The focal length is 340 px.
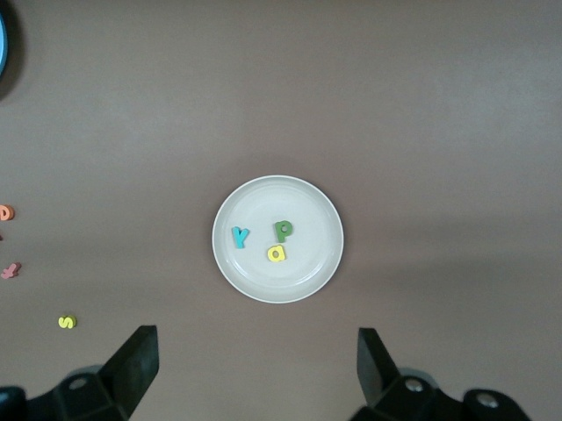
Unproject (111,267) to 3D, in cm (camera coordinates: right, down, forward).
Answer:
(-28.1, 9.2, 55.4)

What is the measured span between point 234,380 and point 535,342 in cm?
49.4

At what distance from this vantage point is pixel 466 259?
20.68 inches

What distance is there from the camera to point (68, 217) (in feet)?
1.79

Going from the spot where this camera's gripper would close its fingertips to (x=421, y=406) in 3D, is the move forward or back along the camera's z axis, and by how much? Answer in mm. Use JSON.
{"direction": "back", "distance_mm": 69}

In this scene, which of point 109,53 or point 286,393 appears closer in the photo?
point 109,53

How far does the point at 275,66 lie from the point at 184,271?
0.35 metres

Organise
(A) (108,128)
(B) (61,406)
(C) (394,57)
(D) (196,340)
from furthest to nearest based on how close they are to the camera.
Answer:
1. (D) (196,340)
2. (A) (108,128)
3. (C) (394,57)
4. (B) (61,406)

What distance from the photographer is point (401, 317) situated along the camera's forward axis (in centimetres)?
54.3

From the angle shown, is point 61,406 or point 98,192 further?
point 98,192

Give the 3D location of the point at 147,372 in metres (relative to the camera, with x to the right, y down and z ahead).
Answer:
(-0.056, 0.066, 0.138)

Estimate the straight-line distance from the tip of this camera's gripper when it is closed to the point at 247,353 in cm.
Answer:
44.2

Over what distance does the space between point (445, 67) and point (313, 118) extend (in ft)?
0.67

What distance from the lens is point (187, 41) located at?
19.56 inches

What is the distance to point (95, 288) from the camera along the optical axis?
561mm

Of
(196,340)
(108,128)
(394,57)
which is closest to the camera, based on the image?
(394,57)

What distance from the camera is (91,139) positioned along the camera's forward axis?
1.720 feet

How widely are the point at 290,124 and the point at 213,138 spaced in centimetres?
11.8

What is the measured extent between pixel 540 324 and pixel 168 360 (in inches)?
24.02

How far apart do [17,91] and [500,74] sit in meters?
0.72

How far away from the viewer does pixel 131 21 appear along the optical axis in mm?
496

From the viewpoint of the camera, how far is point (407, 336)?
1.797ft

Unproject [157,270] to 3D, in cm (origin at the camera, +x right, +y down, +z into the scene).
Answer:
(-20.4, 9.6, 55.2)

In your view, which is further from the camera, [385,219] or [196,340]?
[196,340]

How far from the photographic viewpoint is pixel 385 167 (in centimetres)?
51.1

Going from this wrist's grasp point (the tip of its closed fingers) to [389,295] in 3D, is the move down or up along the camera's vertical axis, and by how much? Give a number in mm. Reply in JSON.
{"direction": "down", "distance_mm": 73}

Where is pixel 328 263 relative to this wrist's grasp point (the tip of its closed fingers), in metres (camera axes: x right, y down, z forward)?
(0.081, 0.019, 0.357)
